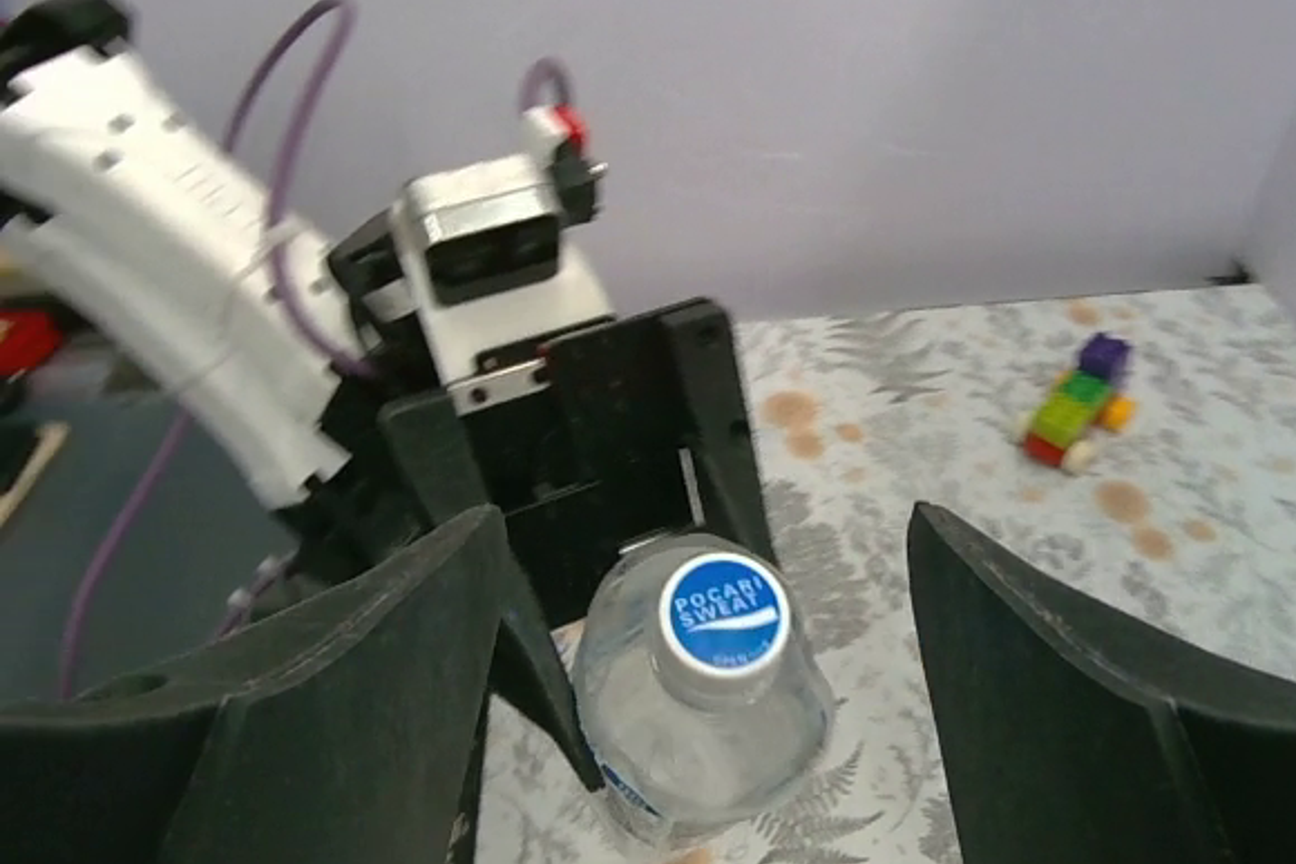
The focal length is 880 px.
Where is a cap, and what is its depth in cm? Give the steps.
Pixel: (722, 612)
Edge pixels: (719, 698), (727, 553)
Apparent size = sqrt((727 - 719)^2 + (698 - 553)^2) = 145 px
Physical size ≈ 3.1 cm
Depth = focal length * physical size / apparent size = 880 * 3.1 / 145 = 18.8 cm
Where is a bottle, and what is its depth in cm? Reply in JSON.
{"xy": [702, 690], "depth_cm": 19.3}
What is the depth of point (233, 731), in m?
0.07
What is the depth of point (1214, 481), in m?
0.67
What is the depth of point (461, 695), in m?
0.12
